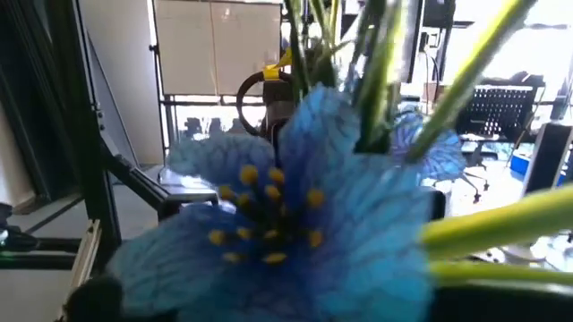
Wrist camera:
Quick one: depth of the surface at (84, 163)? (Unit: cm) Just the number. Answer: 47
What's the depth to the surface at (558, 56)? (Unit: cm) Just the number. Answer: 338
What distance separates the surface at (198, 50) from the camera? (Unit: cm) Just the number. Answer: 276
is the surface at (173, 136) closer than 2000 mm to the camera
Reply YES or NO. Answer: NO.
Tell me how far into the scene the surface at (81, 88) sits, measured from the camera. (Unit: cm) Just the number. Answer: 43
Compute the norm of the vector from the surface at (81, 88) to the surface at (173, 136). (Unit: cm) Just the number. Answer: 288
